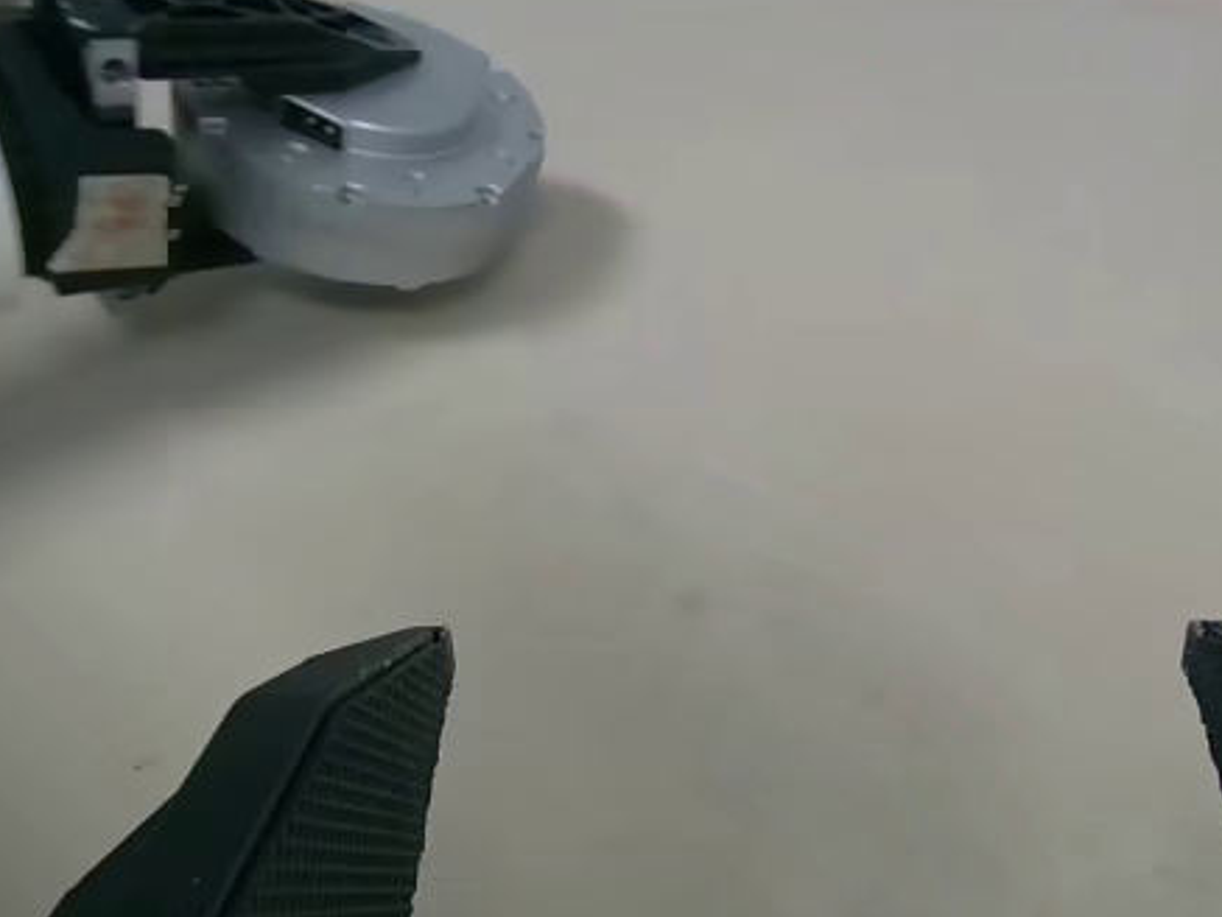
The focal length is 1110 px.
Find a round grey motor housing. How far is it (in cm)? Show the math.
Pixel: (398, 180)
Opposite edges: (217, 221), (526, 97)
Size in pixels = sqrt((526 - 217)^2 + (221 - 97)^2) = 333 px
Actual size ≈ 8.3 cm
Distance from the camera = focal length * actual size / size in pixels = 1110 * 8.3 / 333 = 27.7 cm
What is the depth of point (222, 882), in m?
0.061
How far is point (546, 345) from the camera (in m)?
0.278
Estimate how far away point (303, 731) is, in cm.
7.3
